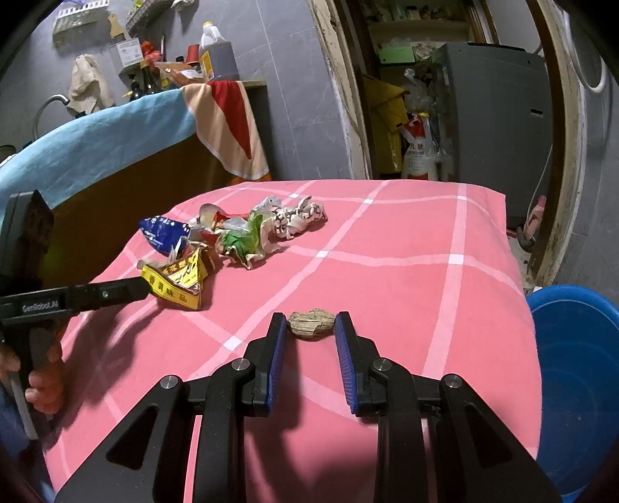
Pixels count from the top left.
distance the point at <431, 367> and the point at <412, 151>
(A) 80 cm (B) 155 cm
=> (B) 155 cm
Which one is less deep in the scene, the point at <412, 151> or the point at <431, 367>?
(A) the point at <431, 367> (B) the point at <412, 151>
=> (A) the point at <431, 367>
Tell me the distance between the camera and the point at <499, 175>.
(A) 153 cm (B) 330 cm (C) 71 cm
=> (C) 71 cm
What's the camera depth reading for the point at <461, 170>?
(A) 79 cm (B) 43 cm
=> (A) 79 cm
The point at <499, 175> to the point at <503, 295>, how far?
(A) 100 cm (B) 49 cm (C) 419 cm (D) 205 cm
=> (A) 100 cm
